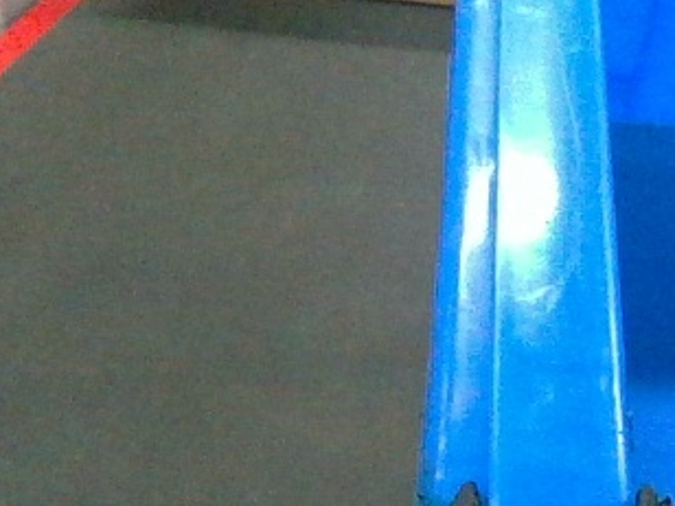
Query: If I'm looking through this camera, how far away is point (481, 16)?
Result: It's about 14.0 cm away.
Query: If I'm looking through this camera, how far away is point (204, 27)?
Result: It's about 103.9 cm away.
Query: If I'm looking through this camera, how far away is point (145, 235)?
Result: It's about 70.5 cm away.
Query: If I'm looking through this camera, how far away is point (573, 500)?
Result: It's about 8.3 cm away.
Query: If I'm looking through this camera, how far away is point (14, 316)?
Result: It's about 63.0 cm away.
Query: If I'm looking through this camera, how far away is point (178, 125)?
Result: It's about 85.0 cm away.
